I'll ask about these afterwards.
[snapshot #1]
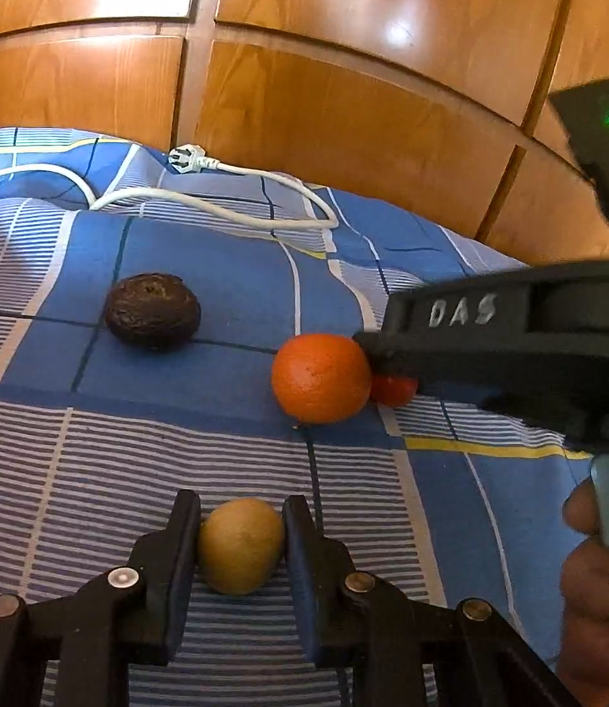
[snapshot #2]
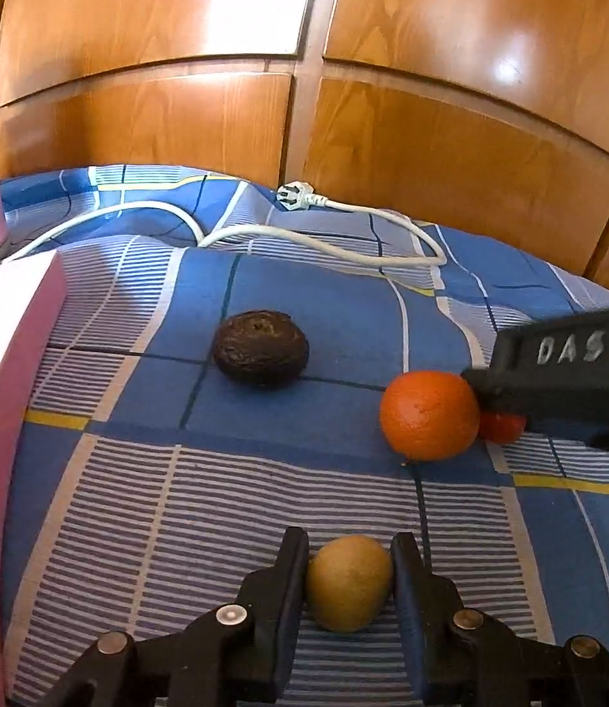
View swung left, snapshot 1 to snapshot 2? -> yes
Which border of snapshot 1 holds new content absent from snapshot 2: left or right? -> right
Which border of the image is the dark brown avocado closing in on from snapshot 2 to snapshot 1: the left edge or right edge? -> left edge
